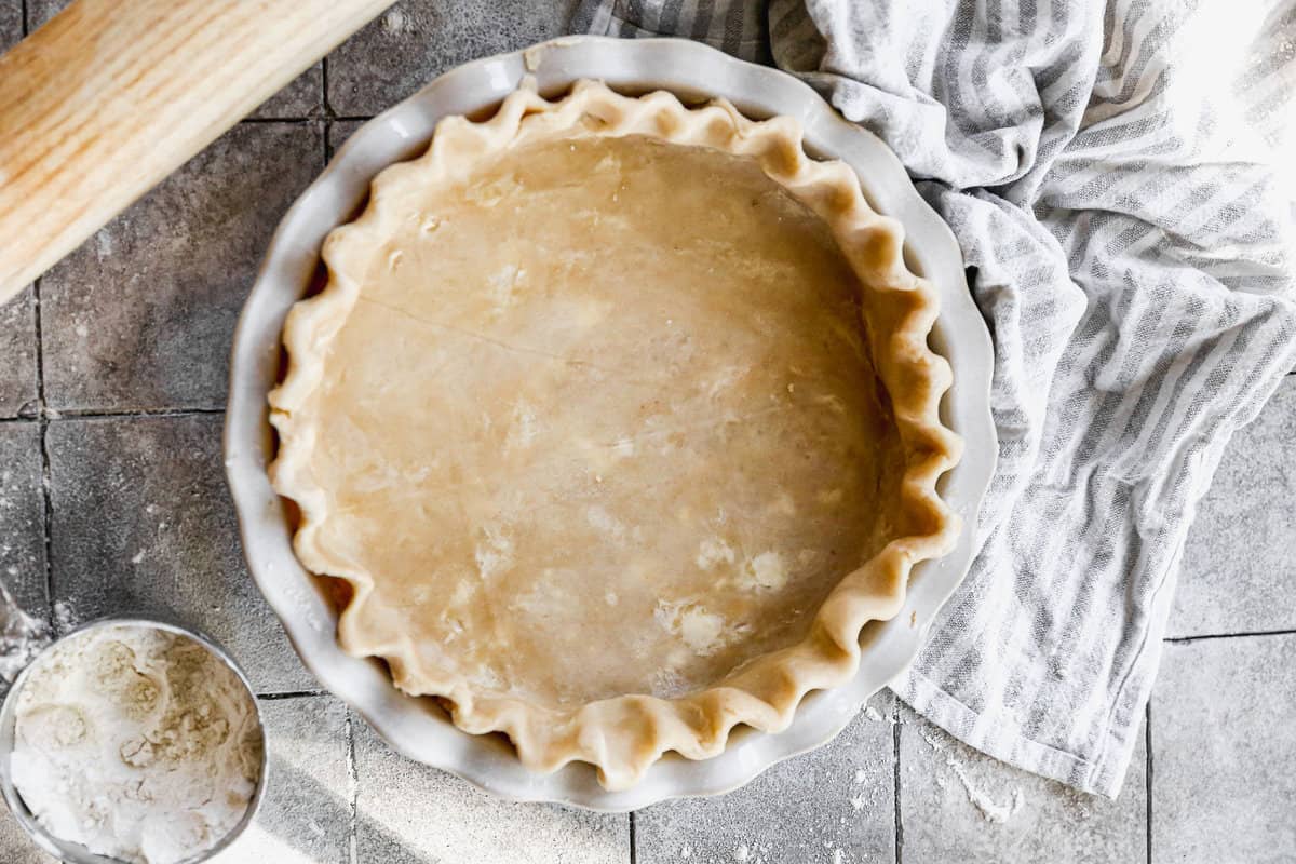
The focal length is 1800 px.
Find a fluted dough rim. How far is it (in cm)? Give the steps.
Position in the image: (892, 355)
Edge pixels: (611, 91), (685, 754)
Span in pixels = √((685 - 611)² + (754 - 91)²) = 667 px
Real span ≈ 23.6 cm
Depth = focal length · real span / span in pixels = 1800 · 23.6 / 667 = 63.7 cm
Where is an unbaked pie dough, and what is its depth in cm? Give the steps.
Position in the image: (613, 426)
Edge pixels: (603, 89), (618, 787)
Span in pixels = √((618 - 603)² + (787 - 89)²) = 698 px
Real span ≈ 25.9 cm
Depth = focal length · real span / span in pixels = 1800 · 25.9 / 698 = 66.8 cm
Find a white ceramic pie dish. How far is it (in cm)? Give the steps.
Position in the image: (343, 202)
Edge pixels: (349, 700), (836, 115)
Span in pixels = √((836 - 349)² + (700 - 115)²) = 761 px
Real span ≈ 27.5 cm
Depth = focal length · real span / span in pixels = 1800 · 27.5 / 761 = 65.0 cm
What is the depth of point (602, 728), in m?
0.638
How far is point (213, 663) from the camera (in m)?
0.701
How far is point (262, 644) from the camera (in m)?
0.726
